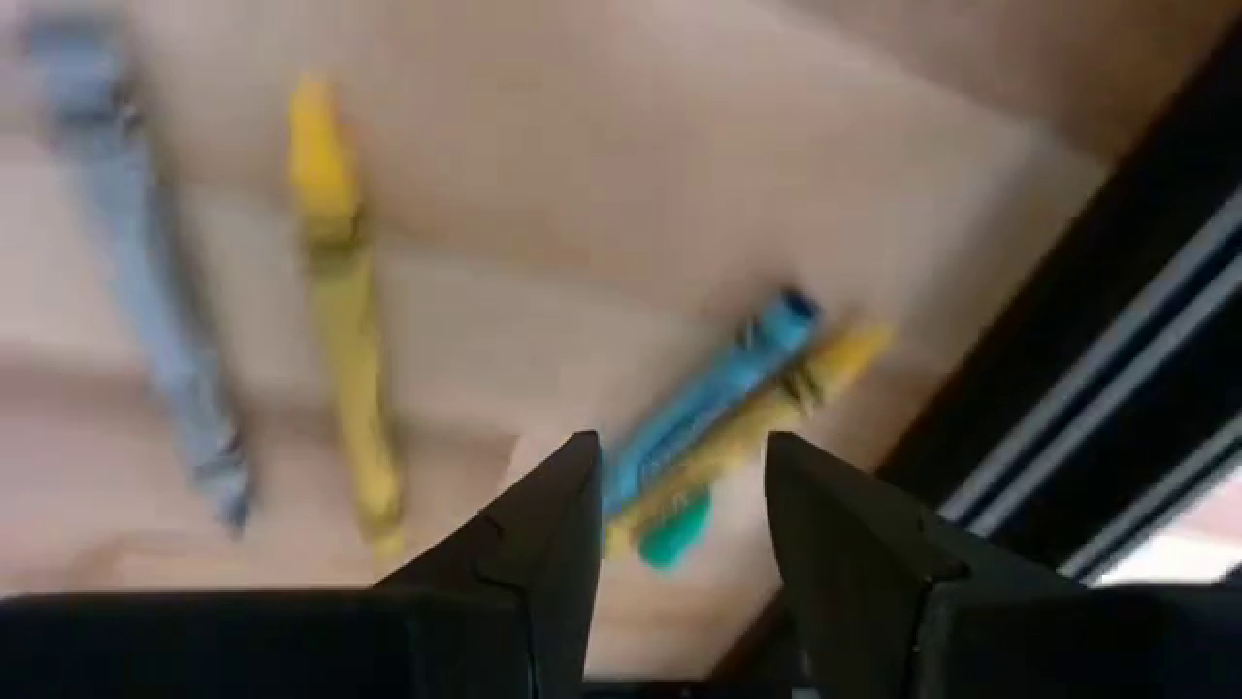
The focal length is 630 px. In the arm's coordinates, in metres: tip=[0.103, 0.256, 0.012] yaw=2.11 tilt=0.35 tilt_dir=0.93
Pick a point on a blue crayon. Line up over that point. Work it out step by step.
Blue crayon: at (779, 332)
Where the gripper would land: (673, 378)
Offset right in the picture ~ 0.019 m
Offset up in the picture ~ 0.011 m
Picture right, in the arm's axes = (cos(yaw), sin(yaw)) = (cos(2.11), sin(2.11)) = (-0.513, 0.858)
Picture up, in the arm's axes = (-sin(yaw), cos(yaw)) = (-0.858, -0.513)
Move = offset right * picture right + offset up * picture up = 0.019 * (-0.513, 0.858) + 0.011 * (-0.858, -0.513) = (-0.019, 0.011) m
New position = tip + move = (0.103, 0.256) + (-0.019, 0.011) = (0.084, 0.267) m
Length of the move = sqrt((-0.019)**2 + 0.011**2) = 0.022 m
Lined up to begin with (within 0.02 m)? 0.022 >= 0.02, so no
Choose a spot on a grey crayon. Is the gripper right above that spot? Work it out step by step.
Grey crayon: at (74, 51)
Where the gripper would land: (673, 378)
Offset right in the picture ~ -0.078 m
Offset up in the picture ~ 0.063 m
Picture right, in the arm's axes = (cos(yaw), sin(yaw)) = (cos(2.11), sin(2.11)) = (-0.513, 0.858)
Picture up, in the arm's axes = (-sin(yaw), cos(yaw)) = (-0.858, -0.513)
Move = offset right * picture right + offset up * picture up = -0.078 * (-0.513, 0.858) + 0.063 * (-0.858, -0.513) = (-0.014, -0.099) m
New position = tip + move = (0.103, 0.256) + (-0.014, -0.099) = (0.089, 0.157) m
Length of the move = sqrt((-0.014)**2 + (-0.099)**2) = 0.100 m
Lined up (within 0.02 m)? 0.100 >= 0.02, so no
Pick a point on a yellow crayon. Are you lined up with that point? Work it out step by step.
Yellow crayon: at (334, 245)
Where the gripper would land: (673, 378)
Offset right in the picture ~ -0.054 m
Offset up in the picture ~ 0.035 m
Picture right, in the arm's axes = (cos(yaw), sin(yaw)) = (cos(2.11), sin(2.11)) = (-0.513, 0.858)
Picture up, in the arm's axes = (-sin(yaw), cos(yaw)) = (-0.858, -0.513)
Move = offset right * picture right + offset up * picture up = -0.054 * (-0.513, 0.858) + 0.035 * (-0.858, -0.513) = (-0.002, -0.064) m
New position = tip + move = (0.103, 0.256) + (-0.002, -0.064) = (0.101, 0.192) m
Length of the move = sqrt((-0.002)**2 + (-0.064)**2) = 0.064 m
Lined up (within 0.02 m)? 0.064 >= 0.02, so no
